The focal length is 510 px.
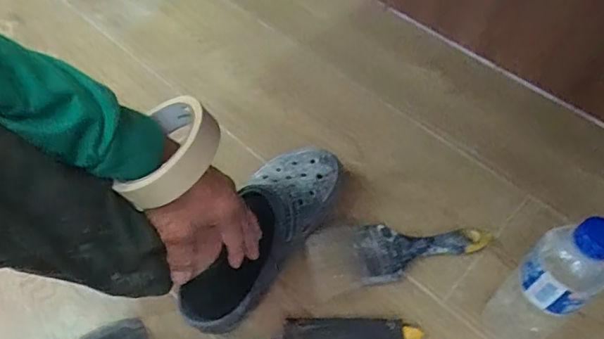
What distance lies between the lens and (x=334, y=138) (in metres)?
0.719

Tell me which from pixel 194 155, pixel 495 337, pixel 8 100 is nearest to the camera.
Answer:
pixel 8 100

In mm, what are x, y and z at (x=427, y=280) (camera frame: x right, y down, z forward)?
(143, 127, 576)

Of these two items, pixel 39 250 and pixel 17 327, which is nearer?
pixel 39 250

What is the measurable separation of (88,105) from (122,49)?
518 mm

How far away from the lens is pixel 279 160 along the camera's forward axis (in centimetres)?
62.6

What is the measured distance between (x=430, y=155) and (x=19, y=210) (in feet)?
1.637

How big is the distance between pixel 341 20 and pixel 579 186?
0.437 m

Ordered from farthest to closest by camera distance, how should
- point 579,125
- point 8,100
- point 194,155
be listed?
point 579,125 > point 194,155 > point 8,100

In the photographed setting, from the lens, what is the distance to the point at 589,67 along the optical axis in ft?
2.281

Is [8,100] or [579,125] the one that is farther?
[579,125]

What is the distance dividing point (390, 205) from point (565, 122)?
0.849ft

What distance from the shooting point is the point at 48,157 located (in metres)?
0.336

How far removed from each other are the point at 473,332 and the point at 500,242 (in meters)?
0.119

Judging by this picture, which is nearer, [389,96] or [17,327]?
[17,327]

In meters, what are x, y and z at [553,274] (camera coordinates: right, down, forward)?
(0.207, 0.087, 0.416)

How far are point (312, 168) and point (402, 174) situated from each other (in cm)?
12.7

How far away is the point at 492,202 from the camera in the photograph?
0.647 meters

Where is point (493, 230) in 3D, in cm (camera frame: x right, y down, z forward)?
(23.9, 7.6, 63.0)

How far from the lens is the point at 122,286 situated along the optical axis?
16.69 inches

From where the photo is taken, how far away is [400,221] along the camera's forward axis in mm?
633

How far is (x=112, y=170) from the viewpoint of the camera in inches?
14.66

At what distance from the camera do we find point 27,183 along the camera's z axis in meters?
0.324
